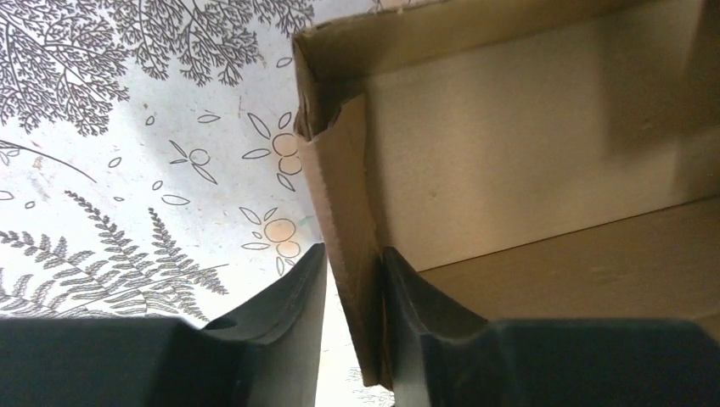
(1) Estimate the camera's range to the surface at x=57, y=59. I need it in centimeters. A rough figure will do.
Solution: 11 centimeters
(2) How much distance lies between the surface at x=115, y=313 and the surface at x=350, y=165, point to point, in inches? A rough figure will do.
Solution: 5 inches
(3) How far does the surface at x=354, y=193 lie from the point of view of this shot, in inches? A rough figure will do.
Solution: 5 inches
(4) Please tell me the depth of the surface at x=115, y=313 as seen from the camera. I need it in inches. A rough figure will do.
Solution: 6 inches
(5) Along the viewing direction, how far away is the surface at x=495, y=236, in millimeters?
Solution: 158 millimeters
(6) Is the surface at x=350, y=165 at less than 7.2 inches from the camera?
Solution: yep
